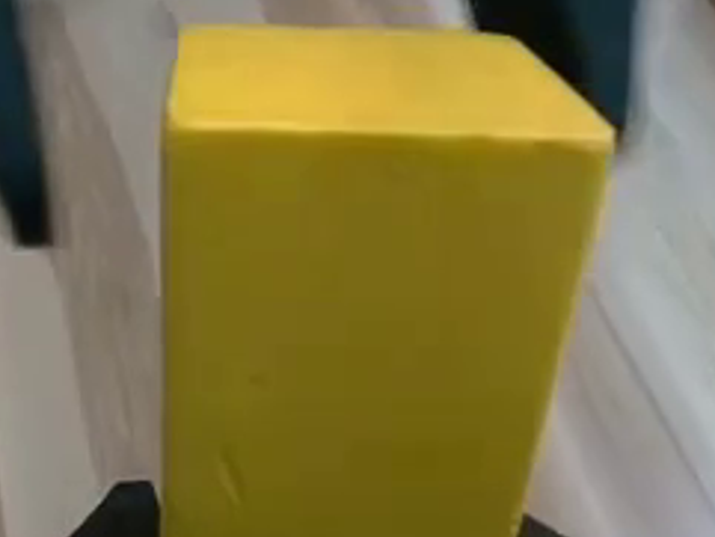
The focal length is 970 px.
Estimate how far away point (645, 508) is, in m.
0.33
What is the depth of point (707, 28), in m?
0.40
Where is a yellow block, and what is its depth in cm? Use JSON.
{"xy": [366, 372], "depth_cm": 7.2}
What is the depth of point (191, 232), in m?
0.07
